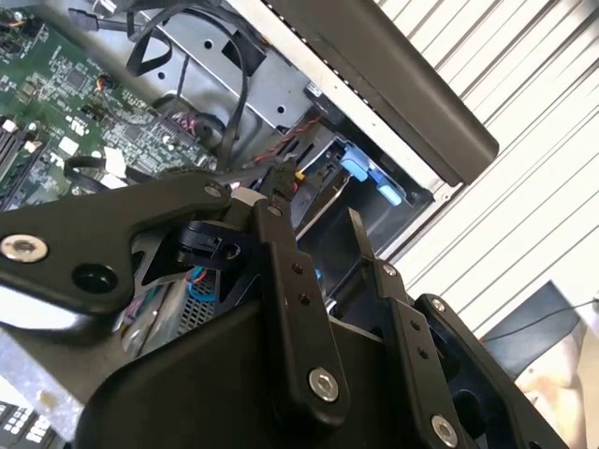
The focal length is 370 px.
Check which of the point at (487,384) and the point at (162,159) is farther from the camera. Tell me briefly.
The point at (162,159), I'd say.

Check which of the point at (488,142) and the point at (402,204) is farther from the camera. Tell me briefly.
The point at (402,204), I'd say.

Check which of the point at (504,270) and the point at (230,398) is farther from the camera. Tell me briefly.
The point at (504,270), I'd say.

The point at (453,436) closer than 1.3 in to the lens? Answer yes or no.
no

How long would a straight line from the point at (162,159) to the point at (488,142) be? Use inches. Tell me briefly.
Straight line: 10.4 in.

